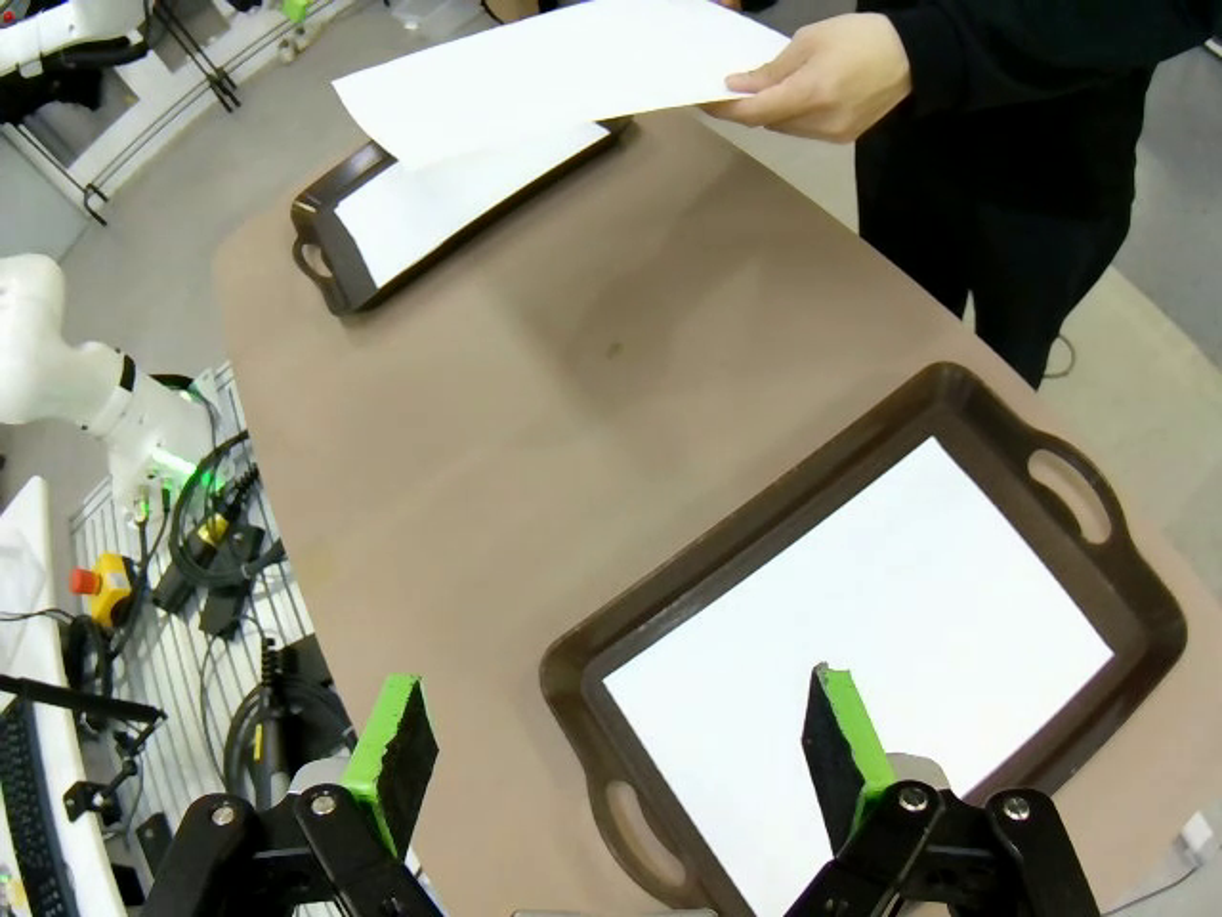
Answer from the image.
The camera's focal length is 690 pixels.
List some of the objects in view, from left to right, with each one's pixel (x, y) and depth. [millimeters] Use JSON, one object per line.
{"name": "red emergency stop button", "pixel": [84, 581], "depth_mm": 742}
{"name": "brown serving tray", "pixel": [325, 251], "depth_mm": 765}
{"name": "brown serving tray", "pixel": [1060, 503], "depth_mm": 425}

